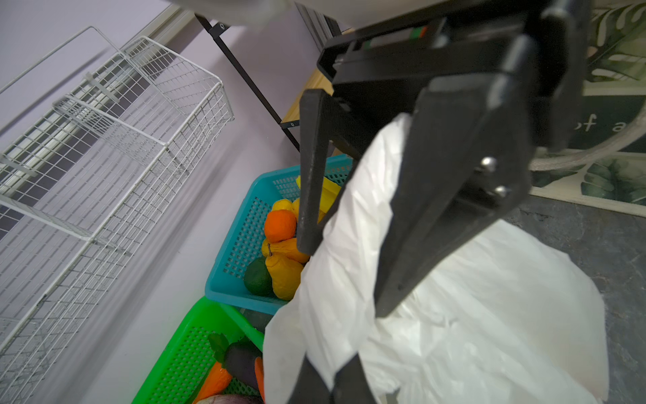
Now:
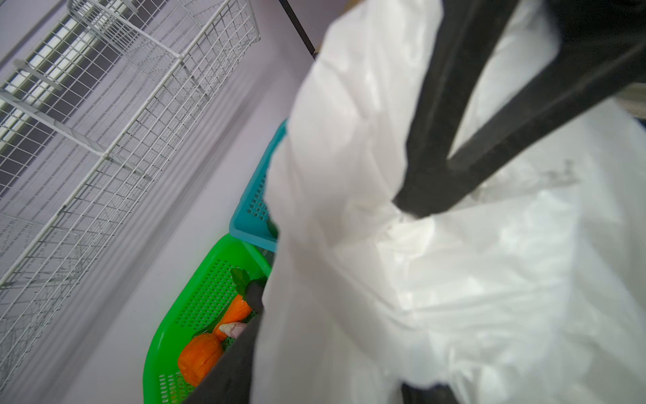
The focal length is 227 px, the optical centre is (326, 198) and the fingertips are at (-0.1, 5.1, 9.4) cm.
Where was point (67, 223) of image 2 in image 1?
[42, 313]
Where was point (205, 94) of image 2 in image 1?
[185, 170]
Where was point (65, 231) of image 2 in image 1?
[40, 321]
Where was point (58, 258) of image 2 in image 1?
[28, 352]
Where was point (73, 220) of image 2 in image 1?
[49, 308]
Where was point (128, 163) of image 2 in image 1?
[110, 243]
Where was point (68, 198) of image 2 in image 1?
[50, 286]
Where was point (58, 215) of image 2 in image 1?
[37, 306]
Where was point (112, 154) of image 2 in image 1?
[97, 237]
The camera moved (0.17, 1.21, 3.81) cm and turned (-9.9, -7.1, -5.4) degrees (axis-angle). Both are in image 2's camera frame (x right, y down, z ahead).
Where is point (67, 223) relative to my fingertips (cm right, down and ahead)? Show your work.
Same point in image 1: (42, 313)
Lens distortion: small
With the camera's turn undone = (42, 313) rotated by (9.9, 7.1, 5.4) degrees = (111, 236)
Disparity in x = 111 - 67 = 44 px
Pixels from centre = 111 - 326 = -215 px
Depth = (focal length · move right - pixels from centre · move ahead) / disparity = (227 · 0.17 - (-215) · 3.81) / 44 = (38.59 - (-819.15)) / 44 = 857.74 / 44 = 19.5 cm
Right of the camera ≈ -22.3 cm
Down from the camera ≈ 2.0 cm
From the fingertips = (right, down, depth) - fingertips = (-22.3, 2.0, 19.5) - (-0.1, 5.1, 9.4) = (-22.2, -3.1, 10.1) cm
Is that point where the fingertips would close? no
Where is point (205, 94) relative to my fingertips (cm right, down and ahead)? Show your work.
Same point in image 1: (185, 170)
Lens distortion: small, but non-square pixels can throw off triangulation
Depth ≈ 25.6 cm
Right of the camera ≈ -13.8 cm
Down from the camera ≈ -11.1 cm
From the fingertips = (right, down, depth) - fingertips = (-13.8, -11.1, 25.6) - (-0.1, 5.1, 9.4) = (-13.7, -16.2, 16.2) cm
Is that point where the fingertips would close? no
